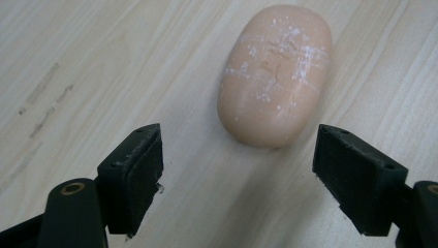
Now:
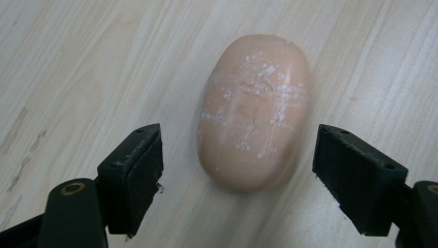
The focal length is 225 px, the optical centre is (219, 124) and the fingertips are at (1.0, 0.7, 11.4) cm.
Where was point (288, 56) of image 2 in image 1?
[313, 22]
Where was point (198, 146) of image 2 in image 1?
[219, 101]
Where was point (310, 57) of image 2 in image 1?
[333, 32]
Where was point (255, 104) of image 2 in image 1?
[278, 60]
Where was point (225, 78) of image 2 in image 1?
[252, 37]
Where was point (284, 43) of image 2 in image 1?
[310, 12]
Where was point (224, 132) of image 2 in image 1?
[246, 84]
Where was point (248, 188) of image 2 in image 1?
[264, 142]
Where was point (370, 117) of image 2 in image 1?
[388, 91]
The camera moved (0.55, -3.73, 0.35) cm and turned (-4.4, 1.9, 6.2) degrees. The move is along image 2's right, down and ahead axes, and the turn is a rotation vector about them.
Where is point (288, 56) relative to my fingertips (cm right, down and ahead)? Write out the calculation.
Match in image 1: (313, 22)
Lens distortion: small
Corrected for the turn = (313, 22) rotated by (4.4, -1.9, -6.2) degrees = (295, -8)
Disparity in y = -8 − 56 = -64 px
Pixels from centre = -8 − 124 = -132 px
Depth = (focal length × move down − pixels from centre × move ahead) ÷ disparity = (225 × (-3.73) − (-132) × 0.35) ÷ (-64) = (-839.25 − (-46.2)) ÷ (-64) = -793.05 ÷ (-64) = 12.4 cm
Right of the camera = (x − centre x) × depth ÷ focal length = (288 − 219) × 12.4 ÷ 225 = 3.8 cm
Down from the camera = (y − centre y) × depth ÷ focal length = (56 − 124) × 12.4 ÷ 225 = -3.7 cm
Offset = (right, down, depth) − fingertips = (3.8, -3.7, 12.4) − (1.0, 0.7, 11.4) = (2.8, -4.4, 1.0) cm
Is that point where the fingertips would close? no
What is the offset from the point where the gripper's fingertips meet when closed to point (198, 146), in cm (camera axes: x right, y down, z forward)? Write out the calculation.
Match in image 1: (219, 101)
Lens distortion: small
Corrected for the turn = (219, 101) rotated by (4.4, -1.9, -6.2) degrees = (208, 84)
Disparity in y = 84 − 146 = -62 px
Pixels from centre = 84 − 124 = -40 px
Depth = (focal length × move down − pixels from centre × move ahead) ÷ disparity = (225 × (-3.73) − (-40) × 0.35) ÷ (-62) = (-839.25 − (-14)) ÷ (-62) = -825.25 ÷ (-62) = 13.3 cm
Right of the camera = (x − centre x) × depth ÷ focal length = (198 − 219) × 13.3 ÷ 225 = -1.2 cm
Down from the camera = (y − centre y) × depth ÷ focal length = (146 − 124) × 13.3 ÷ 225 = 1.3 cm
Offset = (right, down, depth) − fingertips = (-1.2, 1.3, 13.3) − (1.0, 0.7, 11.4) = (-2.2, 0.6, 1.9) cm
Is that point where the fingertips would close? no
